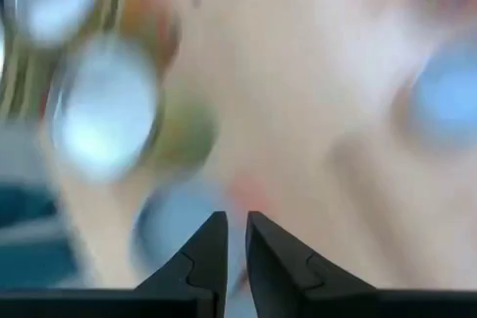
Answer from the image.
vertical gripper jog to the can at (126, 127) in wrist frame (millimetres; use signs: + is up): 19
L/R of the can at (126, 127) w.r.t. gripper: left
fingers to the can at (126, 127) forward along the tool axis (millimetres): 69
